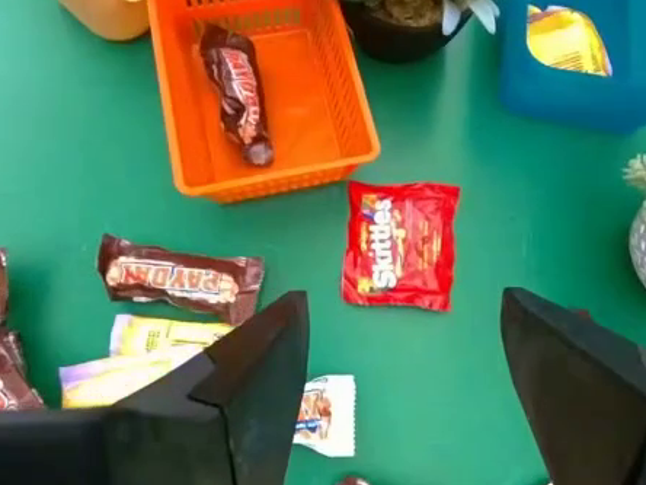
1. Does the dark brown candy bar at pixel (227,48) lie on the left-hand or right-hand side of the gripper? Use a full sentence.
With the gripper as reference, the dark brown candy bar at pixel (227,48) sits to the left.
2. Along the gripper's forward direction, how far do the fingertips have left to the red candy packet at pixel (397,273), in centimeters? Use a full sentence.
In the gripper's forward direction, the gap from the tips to the red candy packet at pixel (397,273) measures 17.4cm.
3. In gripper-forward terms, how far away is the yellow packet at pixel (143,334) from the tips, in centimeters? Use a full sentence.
Counting only the direction the gripper points, the yellow packet at pixel (143,334) is ahead of the jaw tips by 13.8cm.
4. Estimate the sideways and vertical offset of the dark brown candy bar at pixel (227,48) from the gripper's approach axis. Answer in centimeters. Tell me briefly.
Move 9.5cm left and 6.3cm up.
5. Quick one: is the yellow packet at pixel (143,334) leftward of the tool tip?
yes
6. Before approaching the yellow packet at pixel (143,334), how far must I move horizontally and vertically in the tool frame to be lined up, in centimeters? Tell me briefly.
It's 13.4cm left and 9.2cm down.
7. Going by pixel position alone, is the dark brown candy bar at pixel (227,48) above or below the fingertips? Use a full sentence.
In the picture, the dark brown candy bar at pixel (227,48) is above the fingertips.
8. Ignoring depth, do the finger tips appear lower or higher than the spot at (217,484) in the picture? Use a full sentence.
In the picture, the finger tips appear higher than the spot at (217,484).
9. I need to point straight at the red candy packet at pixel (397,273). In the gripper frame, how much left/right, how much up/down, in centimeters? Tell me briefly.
The gripper should go 1.5cm right and 6.9cm down.
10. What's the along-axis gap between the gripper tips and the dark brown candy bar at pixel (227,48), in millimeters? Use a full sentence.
The approach depth from the fingertips to the dark brown candy bar at pixel (227,48) is about 233mm.
